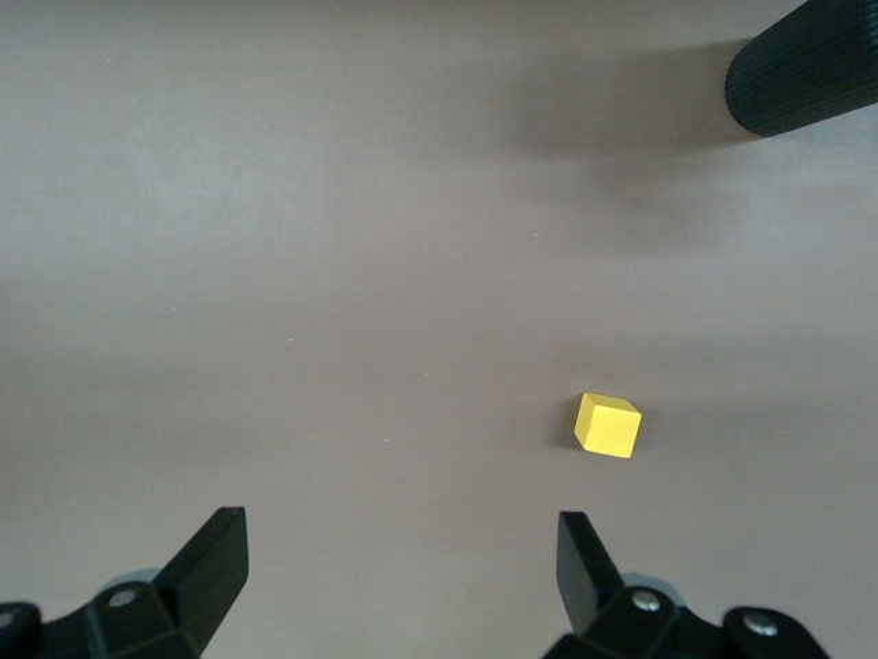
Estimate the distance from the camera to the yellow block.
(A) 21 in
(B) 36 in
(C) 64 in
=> (A) 21 in
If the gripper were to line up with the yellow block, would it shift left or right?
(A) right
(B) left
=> (A) right
